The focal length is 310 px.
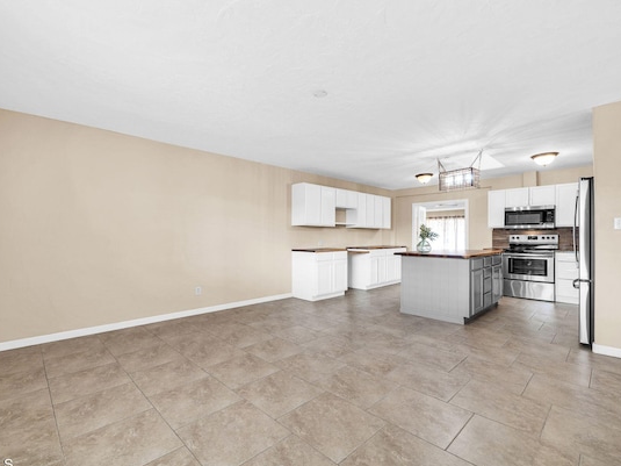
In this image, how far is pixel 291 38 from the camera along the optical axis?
2.13 m

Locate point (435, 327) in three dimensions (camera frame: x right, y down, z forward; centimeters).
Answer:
(163, 123, 403)

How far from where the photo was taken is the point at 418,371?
8.88 feet

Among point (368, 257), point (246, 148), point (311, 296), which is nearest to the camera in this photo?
point (246, 148)

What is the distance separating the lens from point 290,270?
5.99 m

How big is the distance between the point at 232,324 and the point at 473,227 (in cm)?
587

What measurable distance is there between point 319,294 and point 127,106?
405 centimetres

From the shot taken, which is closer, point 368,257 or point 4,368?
point 4,368

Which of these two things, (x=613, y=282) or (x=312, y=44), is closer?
(x=312, y=44)

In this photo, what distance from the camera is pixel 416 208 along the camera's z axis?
8360 millimetres

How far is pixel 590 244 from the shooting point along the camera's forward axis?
3.40m

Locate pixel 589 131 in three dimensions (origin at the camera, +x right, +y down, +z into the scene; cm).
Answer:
(350, -127, 400)

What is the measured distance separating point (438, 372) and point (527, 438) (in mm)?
888

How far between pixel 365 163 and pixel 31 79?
4.57 meters

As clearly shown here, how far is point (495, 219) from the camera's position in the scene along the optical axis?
6.48 meters

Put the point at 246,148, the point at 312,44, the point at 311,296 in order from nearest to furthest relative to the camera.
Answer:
the point at 312,44 → the point at 246,148 → the point at 311,296

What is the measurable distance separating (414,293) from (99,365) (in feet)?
13.2

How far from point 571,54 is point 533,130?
5.92 ft

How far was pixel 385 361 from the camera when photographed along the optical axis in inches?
114

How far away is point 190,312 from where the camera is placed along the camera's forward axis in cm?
450

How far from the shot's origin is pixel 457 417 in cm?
201

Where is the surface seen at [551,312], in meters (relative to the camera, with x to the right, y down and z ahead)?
(3.78, 1.24, 4.91)

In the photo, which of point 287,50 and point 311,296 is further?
point 311,296
